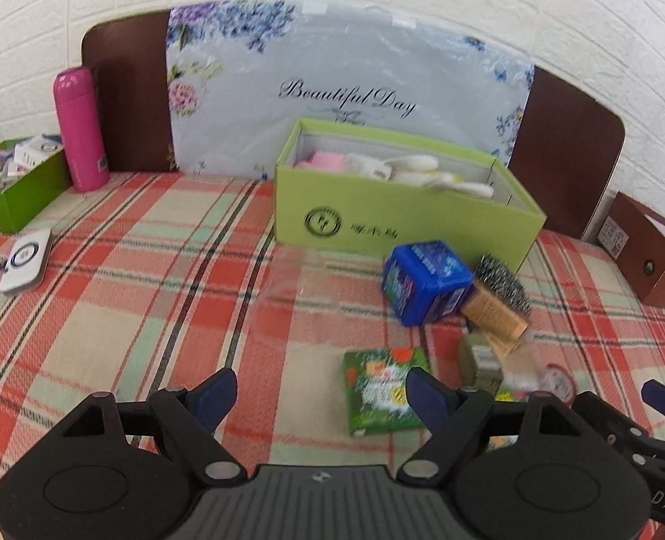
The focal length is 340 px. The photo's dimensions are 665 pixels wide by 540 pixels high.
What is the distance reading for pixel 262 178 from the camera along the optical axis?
1.557 ft

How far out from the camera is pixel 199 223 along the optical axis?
35.8 cm

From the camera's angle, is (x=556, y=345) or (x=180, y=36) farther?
(x=180, y=36)

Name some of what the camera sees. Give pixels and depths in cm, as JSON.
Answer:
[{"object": "steel scourer", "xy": [504, 283], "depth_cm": 30.1}, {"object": "light green box", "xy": [398, 220], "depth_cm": 32.1}, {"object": "blue cube box", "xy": [425, 281], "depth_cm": 25.7}, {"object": "pink flask", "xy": [80, 130], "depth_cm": 35.0}, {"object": "floral board", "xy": [339, 94], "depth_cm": 39.0}, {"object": "green packet", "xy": [382, 392], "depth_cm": 21.4}]

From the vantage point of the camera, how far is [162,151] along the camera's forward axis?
1.457 feet

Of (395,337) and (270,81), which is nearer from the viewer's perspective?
(395,337)

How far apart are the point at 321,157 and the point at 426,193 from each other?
6.82 inches

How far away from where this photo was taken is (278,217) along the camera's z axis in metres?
0.33

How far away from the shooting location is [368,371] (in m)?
0.23

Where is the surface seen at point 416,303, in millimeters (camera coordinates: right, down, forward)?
(69, 27, 267)

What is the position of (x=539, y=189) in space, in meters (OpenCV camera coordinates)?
(0.329, -0.132, 0.451)

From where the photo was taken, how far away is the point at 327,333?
272mm

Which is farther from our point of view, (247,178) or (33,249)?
(247,178)

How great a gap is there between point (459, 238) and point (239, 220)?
0.788 ft

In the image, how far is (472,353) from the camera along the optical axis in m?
0.24

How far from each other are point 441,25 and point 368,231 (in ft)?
0.96

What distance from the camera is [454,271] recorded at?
27.0cm

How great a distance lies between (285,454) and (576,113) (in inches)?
22.05
